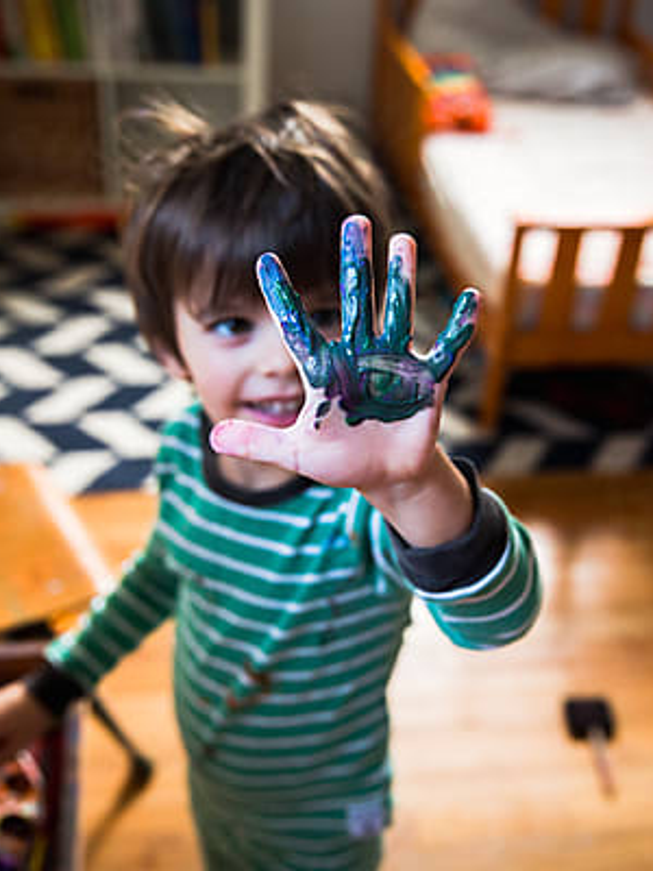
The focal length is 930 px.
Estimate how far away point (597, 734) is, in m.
1.548
